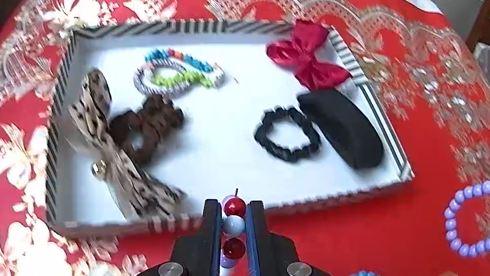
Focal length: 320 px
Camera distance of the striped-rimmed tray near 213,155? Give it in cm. Its depth is about 29.1 centimetres.
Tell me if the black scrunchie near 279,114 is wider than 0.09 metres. nope
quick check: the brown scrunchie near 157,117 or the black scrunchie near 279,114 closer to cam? The nearer one is the brown scrunchie.
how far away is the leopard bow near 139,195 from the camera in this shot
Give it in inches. Roughly 9.5 inches.
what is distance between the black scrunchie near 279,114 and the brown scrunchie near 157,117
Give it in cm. roughly 12.4 centimetres
